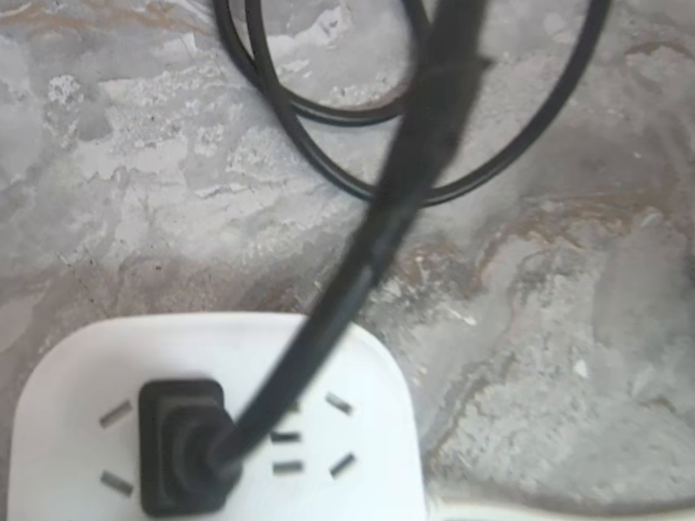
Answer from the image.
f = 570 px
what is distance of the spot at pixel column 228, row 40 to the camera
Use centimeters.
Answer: Somewhere near 17.3 cm.
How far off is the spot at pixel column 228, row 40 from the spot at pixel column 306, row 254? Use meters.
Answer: It comes to 0.066 m.
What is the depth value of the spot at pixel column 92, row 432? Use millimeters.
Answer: Estimated at 109 mm.
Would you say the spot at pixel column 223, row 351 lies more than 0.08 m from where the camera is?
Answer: Yes.
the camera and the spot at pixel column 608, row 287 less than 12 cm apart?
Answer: No.
